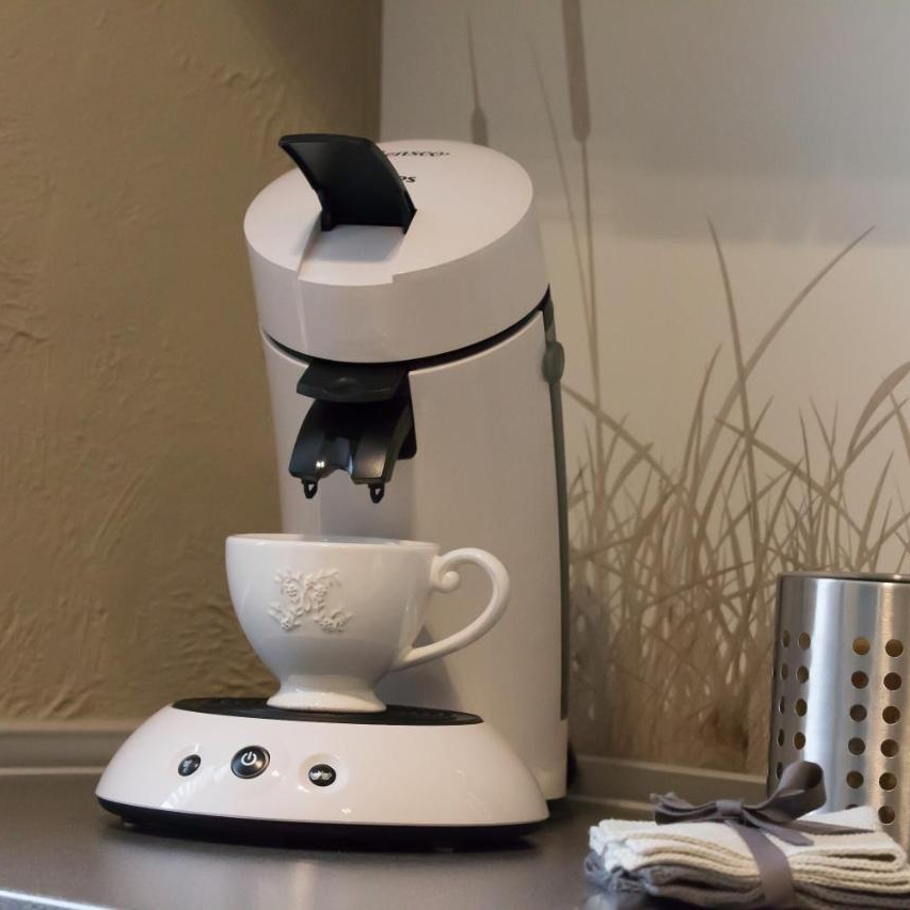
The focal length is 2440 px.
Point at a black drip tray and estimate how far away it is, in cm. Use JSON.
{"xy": [331, 715], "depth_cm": 109.6}
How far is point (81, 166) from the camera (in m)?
1.283
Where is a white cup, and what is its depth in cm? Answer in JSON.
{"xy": [347, 611], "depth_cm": 110.6}
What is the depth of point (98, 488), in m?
1.296
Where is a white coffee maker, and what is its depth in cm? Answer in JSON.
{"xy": [426, 398], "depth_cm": 114.4}
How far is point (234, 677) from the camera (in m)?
1.386
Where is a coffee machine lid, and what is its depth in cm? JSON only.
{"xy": [393, 249], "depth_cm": 113.3}
